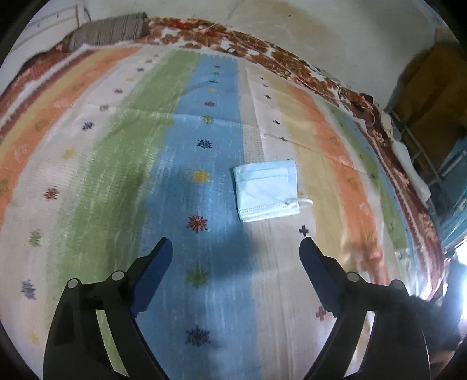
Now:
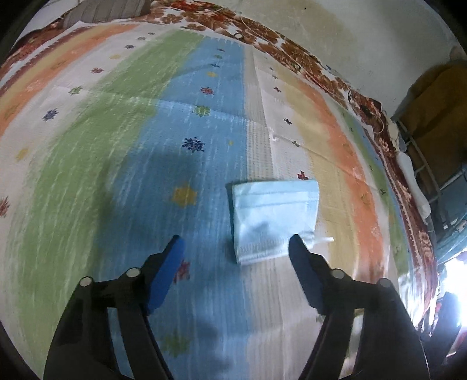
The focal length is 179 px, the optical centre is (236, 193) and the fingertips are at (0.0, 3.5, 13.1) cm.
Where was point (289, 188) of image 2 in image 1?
[274, 166]
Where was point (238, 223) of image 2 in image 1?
[239, 191]
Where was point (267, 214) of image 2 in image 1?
[259, 185]
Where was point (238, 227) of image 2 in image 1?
[239, 195]
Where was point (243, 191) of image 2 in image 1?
[241, 170]
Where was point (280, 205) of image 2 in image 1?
[268, 178]
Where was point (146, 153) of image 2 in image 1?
[171, 150]
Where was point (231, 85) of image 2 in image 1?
[228, 97]
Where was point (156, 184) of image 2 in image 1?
[181, 170]
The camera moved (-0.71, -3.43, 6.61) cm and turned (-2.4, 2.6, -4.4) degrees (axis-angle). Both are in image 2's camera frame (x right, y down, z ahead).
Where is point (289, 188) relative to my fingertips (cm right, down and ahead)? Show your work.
In image 1: (274, 166)
Lens distortion: small
Corrected for the turn = (274, 166) rotated by (2.4, -2.6, 4.4) degrees = (268, 161)
Shift in y = 161 − 188 = -27 px
Pixels from centre = 161 − 193 = -32 px
Depth = (focal length × move down − pixels from centre × move ahead) / shift = (179 × (-3.43) − (-32) × 6.61) / (-27) = (-613.97 − (-211.52)) / (-27) = -402.45 / (-27) = 14.9 cm
Right of the camera ≈ 4.6 cm
Down from the camera ≈ -0.4 cm
Offset = (right, down, depth) − fingertips = (4.6, -0.4, 14.9) − (0.0, 3.5, 13.1) = (4.6, -3.9, 1.8) cm
Between the fingers? no
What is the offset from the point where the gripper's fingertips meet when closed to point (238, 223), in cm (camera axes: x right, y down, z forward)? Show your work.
In image 1: (239, 191)
Lens distortion: small
Corrected for the turn = (239, 191) rotated by (2.4, -2.6, 4.4) degrees = (231, 183)
Shift in y = 183 − 223 = -40 px
Pixels from centre = 183 − 193 = -10 px
Depth = (focal length × move down − pixels from centre × move ahead) / shift = (179 × (-3.43) − (-10) × 6.61) / (-40) = (-613.97 − (-66.1)) / (-40) = -547.87 / (-40) = 13.7 cm
Right of the camera = (x − centre x) × depth / focal length = (238 − 236) × 13.7 / 179 = 0.2 cm
Down from the camera = (y − centre y) × depth / focal length = (223 − 193) × 13.7 / 179 = 2.3 cm
Offset = (right, down, depth) − fingertips = (0.2, 2.3, 13.7) − (0.0, 3.5, 13.1) = (0.2, -1.2, 0.6) cm
Between the fingers? maybe
